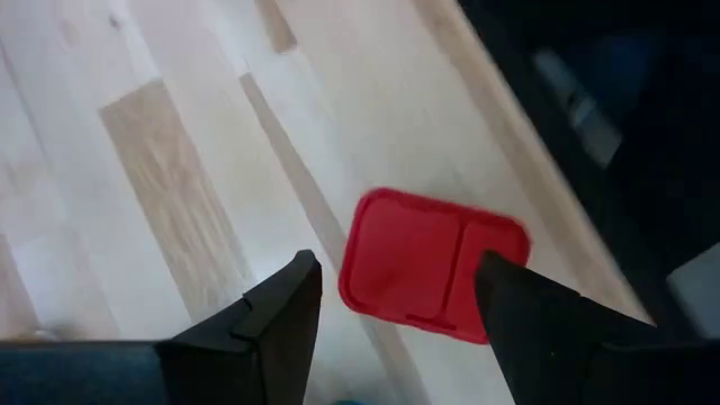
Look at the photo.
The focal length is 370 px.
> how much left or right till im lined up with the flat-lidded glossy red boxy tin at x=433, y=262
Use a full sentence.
The lateral offset of the flat-lidded glossy red boxy tin at x=433, y=262 from the gripper fingertips is 1.5 cm right.
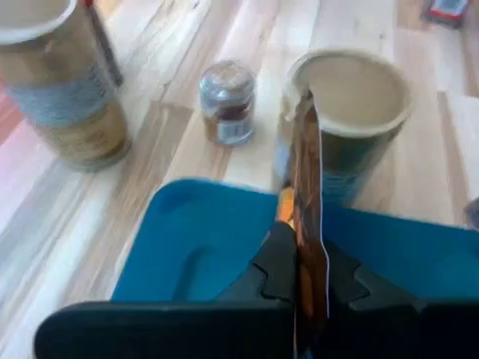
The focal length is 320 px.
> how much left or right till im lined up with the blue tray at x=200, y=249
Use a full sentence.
The lateral offset of the blue tray at x=200, y=249 from the gripper fingertips is 5.1 cm left.
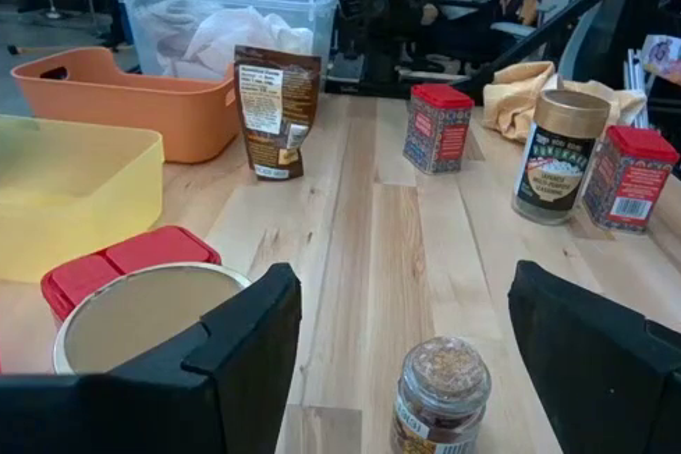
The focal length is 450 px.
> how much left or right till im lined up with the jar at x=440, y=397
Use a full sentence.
The lateral offset of the jar at x=440, y=397 from the gripper fingertips is 2.3 cm right.
